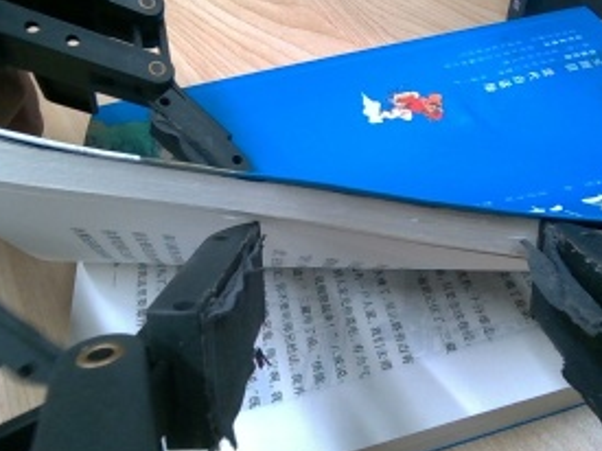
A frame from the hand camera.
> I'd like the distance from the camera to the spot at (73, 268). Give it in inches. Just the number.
8.2
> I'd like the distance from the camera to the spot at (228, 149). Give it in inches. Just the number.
6.1
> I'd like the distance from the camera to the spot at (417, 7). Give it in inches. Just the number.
11.4
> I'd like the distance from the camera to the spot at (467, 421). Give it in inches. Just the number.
5.1
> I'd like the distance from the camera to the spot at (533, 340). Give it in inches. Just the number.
5.4
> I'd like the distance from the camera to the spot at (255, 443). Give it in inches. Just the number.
5.2
